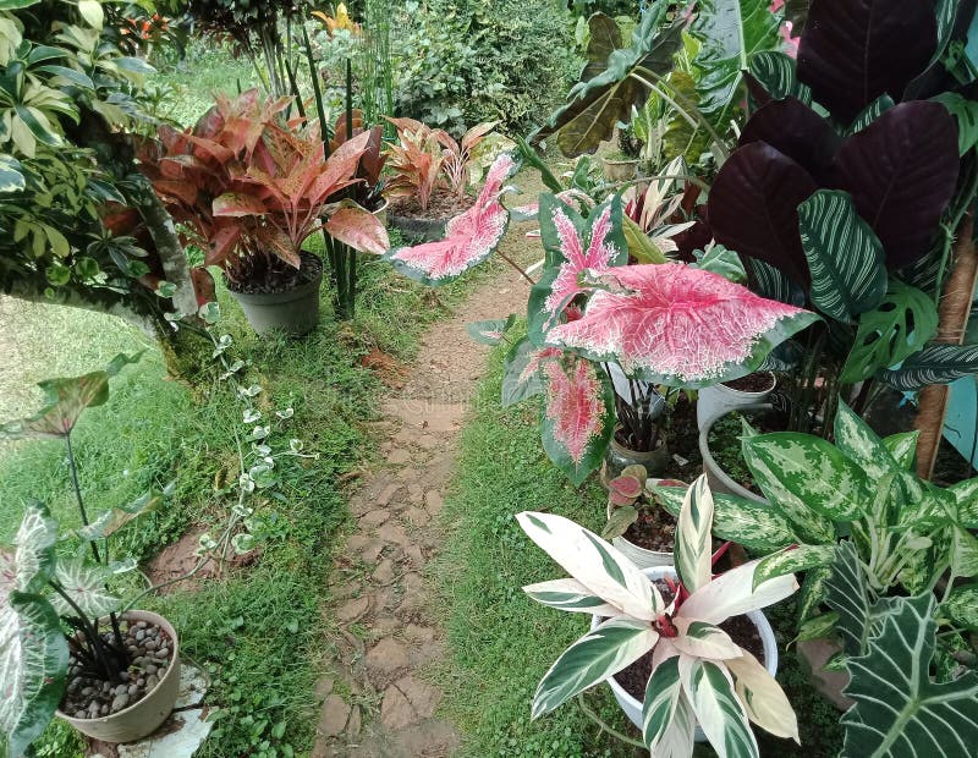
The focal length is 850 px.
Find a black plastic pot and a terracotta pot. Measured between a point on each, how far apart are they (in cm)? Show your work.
Black plastic pot: pixel (286, 303), depth ≈ 217.6 cm
Terracotta pot: pixel (147, 706), depth ≈ 131.0 cm
Difference in the image plane ≈ 69.5 cm
Depth difference = 217.6 - 131.0 = 86.6 cm
Total distance = sqrt(difference in the image plane^2 + depth difference^2) = sqrt(69.5^2 + 86.6^2) = 111.0 cm
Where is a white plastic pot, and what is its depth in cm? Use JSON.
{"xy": [757, 620], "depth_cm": 129.7}
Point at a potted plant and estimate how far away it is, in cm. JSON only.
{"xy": [262, 202], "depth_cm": 206.3}
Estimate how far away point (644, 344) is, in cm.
103.6
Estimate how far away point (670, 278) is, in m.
1.077
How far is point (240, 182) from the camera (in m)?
2.034
